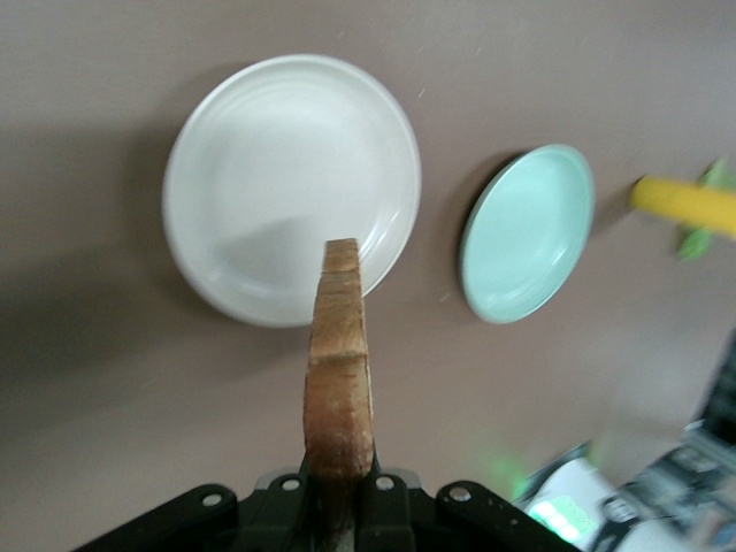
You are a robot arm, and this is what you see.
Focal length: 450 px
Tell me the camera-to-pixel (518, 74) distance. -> I'd say 43.2 cm.
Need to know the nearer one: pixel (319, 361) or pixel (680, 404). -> Pixel (319, 361) is closer.
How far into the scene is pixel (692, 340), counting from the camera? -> That's 102.8 cm.
